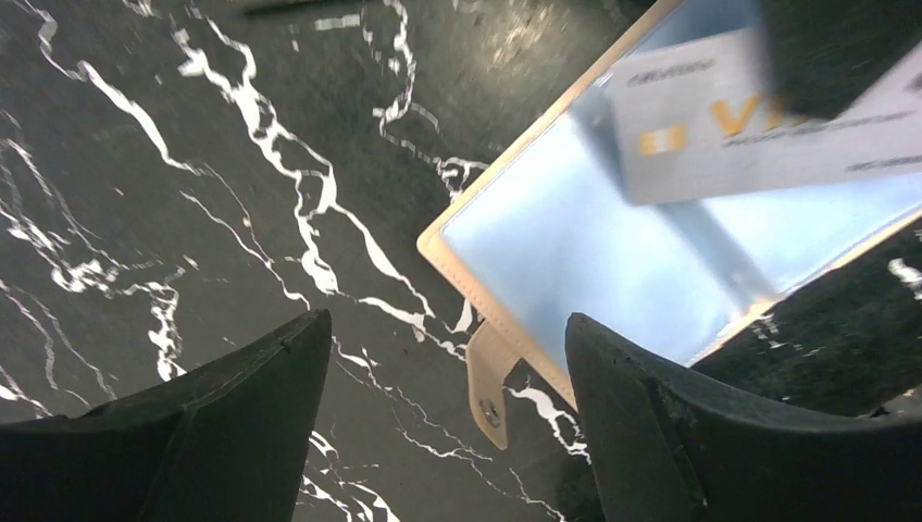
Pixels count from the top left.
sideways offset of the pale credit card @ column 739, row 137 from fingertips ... Right by 76 millimeters.
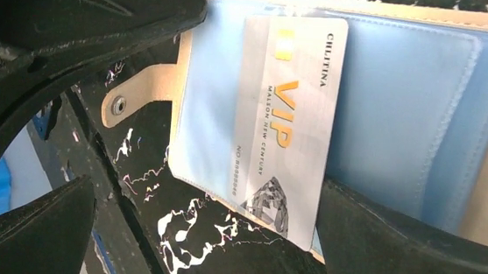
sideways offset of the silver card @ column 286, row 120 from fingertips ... Right by 33 millimeters.
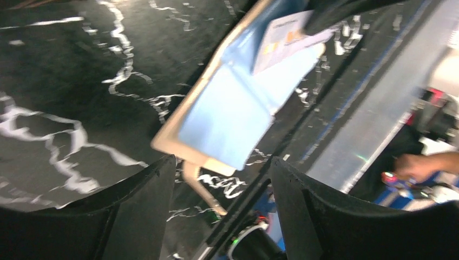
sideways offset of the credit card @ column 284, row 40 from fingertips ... Right by 45 millimeters.
